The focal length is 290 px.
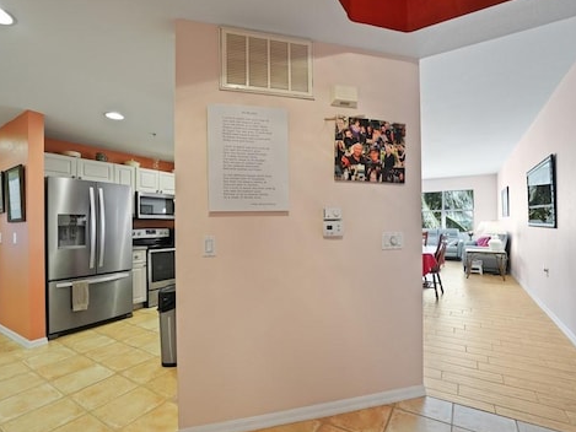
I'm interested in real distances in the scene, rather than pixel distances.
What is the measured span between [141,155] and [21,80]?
7.77 ft

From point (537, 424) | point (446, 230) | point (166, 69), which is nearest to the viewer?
point (537, 424)

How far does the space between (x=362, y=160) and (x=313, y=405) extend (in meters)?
1.59

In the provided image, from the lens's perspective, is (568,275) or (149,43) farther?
(568,275)

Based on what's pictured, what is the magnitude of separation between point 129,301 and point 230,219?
9.72 ft

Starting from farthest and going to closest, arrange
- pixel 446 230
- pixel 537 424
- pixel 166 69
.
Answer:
pixel 446 230, pixel 166 69, pixel 537 424

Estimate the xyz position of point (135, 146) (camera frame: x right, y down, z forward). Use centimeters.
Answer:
(-216, -99, 431)

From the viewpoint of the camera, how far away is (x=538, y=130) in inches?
149

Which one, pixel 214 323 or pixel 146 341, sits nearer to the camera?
pixel 214 323

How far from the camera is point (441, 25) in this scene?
167 centimetres

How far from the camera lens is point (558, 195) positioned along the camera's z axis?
296cm

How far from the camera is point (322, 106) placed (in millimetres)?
1847

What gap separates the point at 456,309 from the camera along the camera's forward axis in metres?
3.66

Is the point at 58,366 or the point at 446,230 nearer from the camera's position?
the point at 58,366

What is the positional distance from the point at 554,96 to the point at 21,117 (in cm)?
576

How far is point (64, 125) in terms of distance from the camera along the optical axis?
3.45 metres

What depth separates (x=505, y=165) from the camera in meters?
6.38

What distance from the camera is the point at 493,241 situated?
5.55 meters

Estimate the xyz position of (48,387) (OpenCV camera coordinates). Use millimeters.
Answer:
(-1793, 1299, 2237)

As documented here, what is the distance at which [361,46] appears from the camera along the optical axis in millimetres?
1898

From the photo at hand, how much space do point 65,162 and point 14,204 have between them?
703mm

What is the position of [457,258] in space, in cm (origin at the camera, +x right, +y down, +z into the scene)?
(487, 122, 790)

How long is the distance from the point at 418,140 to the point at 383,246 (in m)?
0.79
